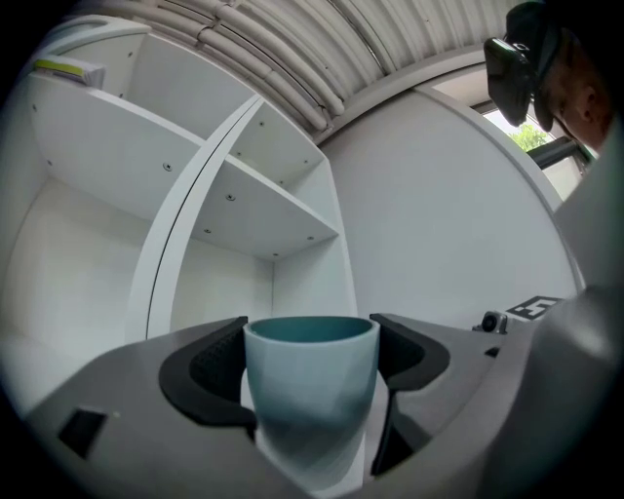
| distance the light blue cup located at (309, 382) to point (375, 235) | 634mm |
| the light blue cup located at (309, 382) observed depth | 57mm |
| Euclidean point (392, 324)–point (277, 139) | 497mm |
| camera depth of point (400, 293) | 482mm |
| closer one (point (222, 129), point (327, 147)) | point (222, 129) |
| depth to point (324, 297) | 297mm |
